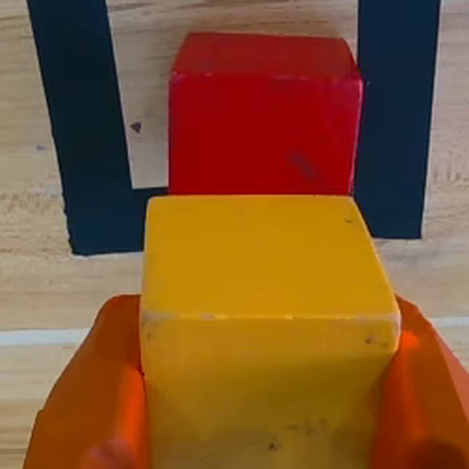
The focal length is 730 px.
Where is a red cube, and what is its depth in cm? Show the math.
Pixel: (262, 115)
Edges: (169, 113), (362, 113)
Size in pixels = 362 − 169 = 193 px
True size ≈ 4.0 cm
Depth = focal length × true size / size in pixels = 730 × 4.0 / 193 = 15.1 cm
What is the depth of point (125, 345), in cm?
12.5
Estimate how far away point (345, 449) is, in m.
0.13
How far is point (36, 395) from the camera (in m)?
0.24
